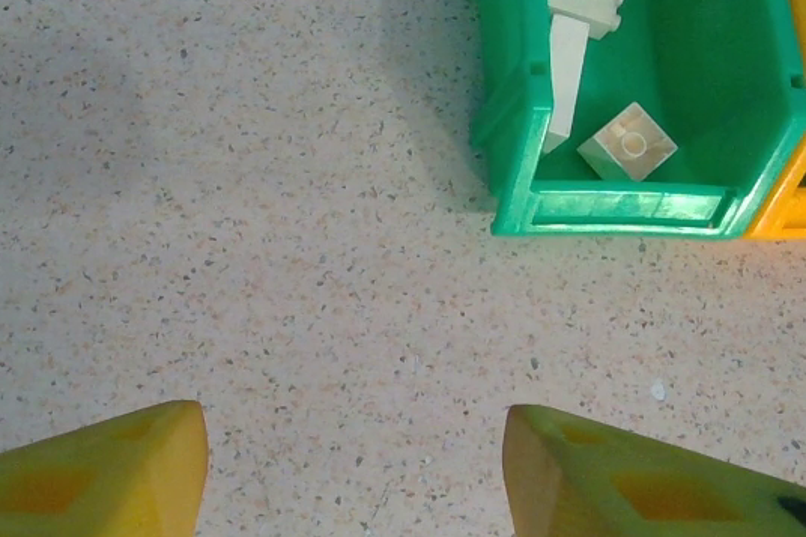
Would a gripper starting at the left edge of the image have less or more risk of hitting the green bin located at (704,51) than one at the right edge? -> Less.
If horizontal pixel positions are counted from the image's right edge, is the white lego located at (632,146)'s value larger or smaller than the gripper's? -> Smaller.
